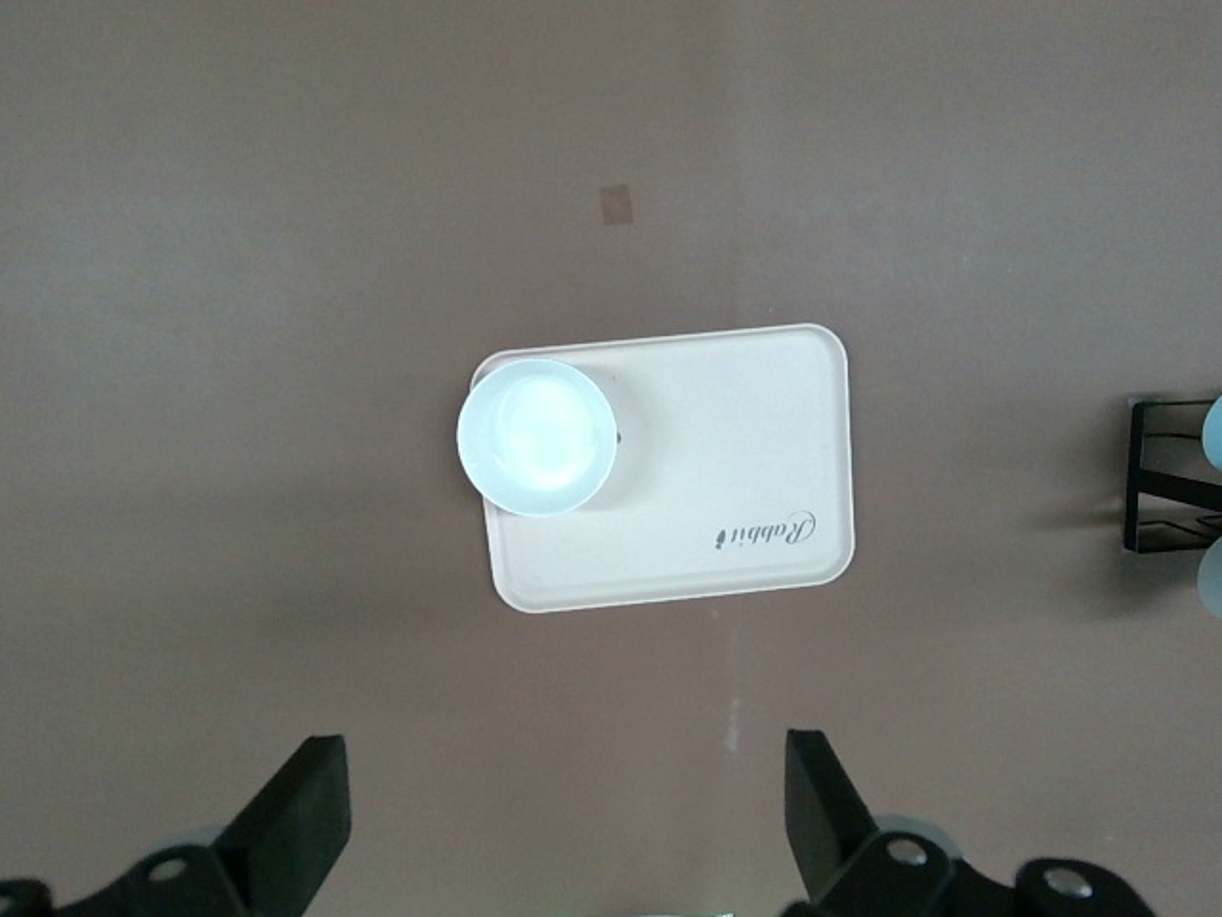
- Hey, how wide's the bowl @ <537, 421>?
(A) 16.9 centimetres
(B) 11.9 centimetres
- (B)
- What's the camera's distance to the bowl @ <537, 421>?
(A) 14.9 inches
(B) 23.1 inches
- (B)
